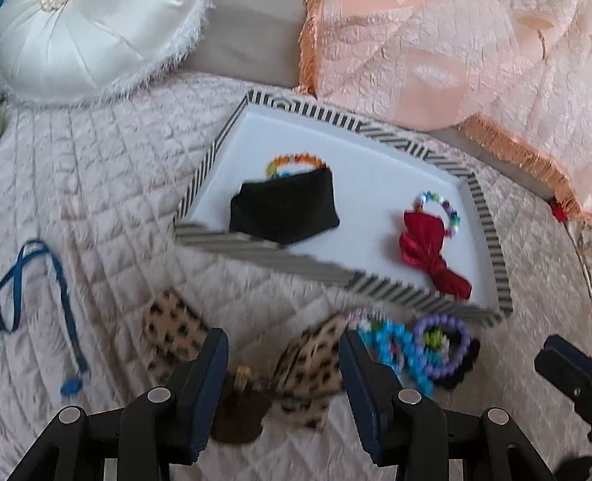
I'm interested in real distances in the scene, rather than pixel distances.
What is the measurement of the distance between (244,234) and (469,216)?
31.0 centimetres

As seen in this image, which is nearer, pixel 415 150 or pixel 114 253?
pixel 114 253

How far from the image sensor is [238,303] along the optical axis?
0.231 meters

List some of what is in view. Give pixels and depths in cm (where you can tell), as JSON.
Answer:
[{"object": "blue cord", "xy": [17, 297]}, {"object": "leopard bow", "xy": [306, 363], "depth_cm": 16.5}]

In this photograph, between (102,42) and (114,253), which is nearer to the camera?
(114,253)

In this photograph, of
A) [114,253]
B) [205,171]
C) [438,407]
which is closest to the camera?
[438,407]

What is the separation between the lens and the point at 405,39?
389 mm

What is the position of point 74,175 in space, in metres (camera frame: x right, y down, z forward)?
(-0.231, -0.074, 0.261)

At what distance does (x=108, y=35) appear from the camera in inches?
10.97

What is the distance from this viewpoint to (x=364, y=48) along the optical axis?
397 millimetres

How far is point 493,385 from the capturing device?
0.237 metres

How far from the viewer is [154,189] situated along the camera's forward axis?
280 mm

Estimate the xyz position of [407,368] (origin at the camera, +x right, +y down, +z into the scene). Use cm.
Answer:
(8.9, 9.9, 21.8)

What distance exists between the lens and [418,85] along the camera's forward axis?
1.402ft

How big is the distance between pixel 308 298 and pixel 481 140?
0.454 metres

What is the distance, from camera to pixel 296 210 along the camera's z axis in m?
0.259

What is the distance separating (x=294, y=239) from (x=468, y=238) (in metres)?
0.234

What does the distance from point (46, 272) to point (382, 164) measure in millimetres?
391
